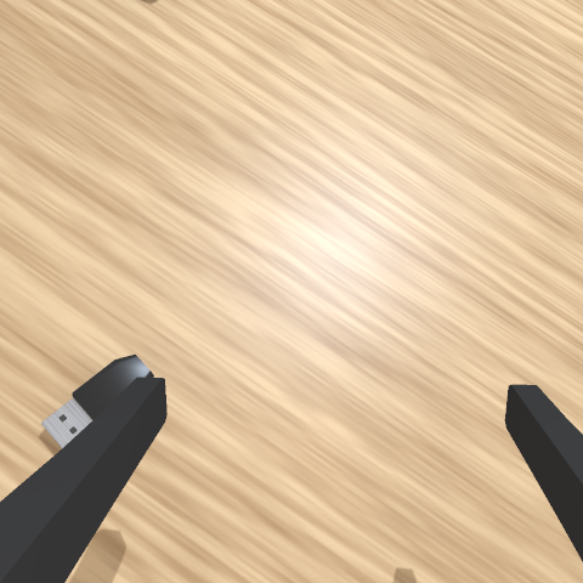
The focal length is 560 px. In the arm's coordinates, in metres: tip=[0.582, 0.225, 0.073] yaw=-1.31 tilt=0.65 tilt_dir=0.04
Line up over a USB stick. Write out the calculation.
USB stick: pixel (94, 397)
Where the gripper would land if lowered straight down: (306, 432)
Offset right in the image ≈ -0.070 m
Offset up in the image ≈ 0.007 m
Image right, in the arm's axes = (cos(yaw), sin(yaw)) = (cos(-1.31), sin(-1.31)) = (0.258, -0.966)
Image up, in the arm's axes = (-sin(yaw), cos(yaw)) = (0.966, 0.258)
Move = offset right * image right + offset up * image up = -0.070 * (0.258, -0.966) + 0.007 * (0.966, 0.258) = (-0.011, 0.069) m
Goal = tip + move = (0.582, 0.225) + (-0.011, 0.069) = (0.571, 0.294) m
Distance to move = sqrt((-0.011)^2 + 0.069^2) = 0.070 m
Already lined up (within 0.02 m)? 0.070 >= 0.02, so no
